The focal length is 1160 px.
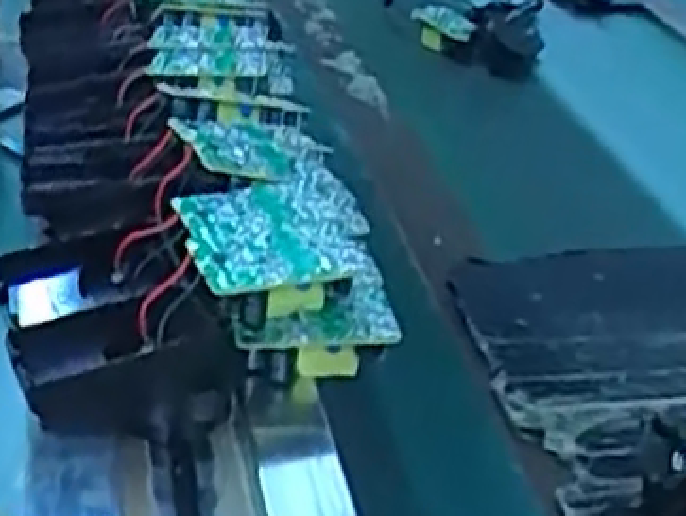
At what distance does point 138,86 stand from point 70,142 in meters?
0.07

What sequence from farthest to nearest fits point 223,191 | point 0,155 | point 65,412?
point 0,155
point 223,191
point 65,412

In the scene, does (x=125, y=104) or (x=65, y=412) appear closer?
(x=65, y=412)

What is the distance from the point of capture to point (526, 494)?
51.2cm

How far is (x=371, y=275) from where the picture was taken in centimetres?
47.0

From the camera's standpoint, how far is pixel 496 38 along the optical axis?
0.94 m

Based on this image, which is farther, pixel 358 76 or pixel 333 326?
pixel 358 76

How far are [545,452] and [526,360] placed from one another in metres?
0.07

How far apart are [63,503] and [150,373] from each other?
54 millimetres

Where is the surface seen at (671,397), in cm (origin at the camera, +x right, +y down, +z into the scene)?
(15.7, 6.7, 56.9)

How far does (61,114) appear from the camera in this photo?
588 mm

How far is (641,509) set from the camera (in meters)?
0.49

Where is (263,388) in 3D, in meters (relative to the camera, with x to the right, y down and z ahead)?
(-0.031, 0.050, 0.450)

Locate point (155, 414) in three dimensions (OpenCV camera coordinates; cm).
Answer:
(-6.9, 5.8, 42.7)

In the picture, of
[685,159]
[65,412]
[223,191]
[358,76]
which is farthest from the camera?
[685,159]

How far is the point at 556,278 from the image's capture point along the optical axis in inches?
26.66

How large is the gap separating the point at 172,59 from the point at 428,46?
44.3 cm

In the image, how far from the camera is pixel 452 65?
1.01m

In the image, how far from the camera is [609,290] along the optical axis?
656 mm

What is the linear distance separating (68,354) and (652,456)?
0.25 m

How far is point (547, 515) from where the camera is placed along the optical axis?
19.84 inches

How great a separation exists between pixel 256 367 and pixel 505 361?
177mm

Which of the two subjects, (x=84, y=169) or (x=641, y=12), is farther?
(x=641, y=12)
